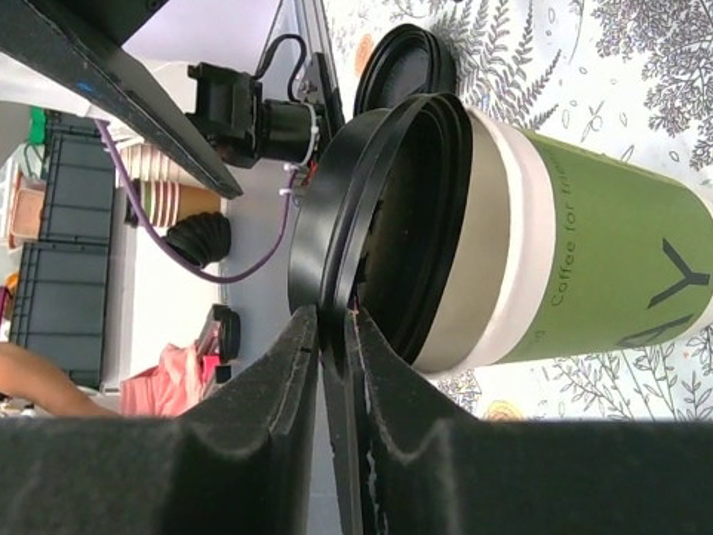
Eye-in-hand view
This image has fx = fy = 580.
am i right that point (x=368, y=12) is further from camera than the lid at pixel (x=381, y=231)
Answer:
Yes.
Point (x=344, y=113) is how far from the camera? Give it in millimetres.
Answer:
The distance between the lens and point (x=344, y=113) is 556 mm.
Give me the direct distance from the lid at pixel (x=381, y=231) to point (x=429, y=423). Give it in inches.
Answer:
Point (x=429, y=423) lies at a distance from the lid at pixel (x=381, y=231) of about 3.0 in.
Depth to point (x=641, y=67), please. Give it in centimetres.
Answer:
The estimated depth of point (x=641, y=67) from the camera is 25.1 cm.
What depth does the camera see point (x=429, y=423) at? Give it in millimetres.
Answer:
From the lens, point (x=429, y=423) is about 78 mm away.
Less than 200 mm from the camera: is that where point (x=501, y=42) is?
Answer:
No.
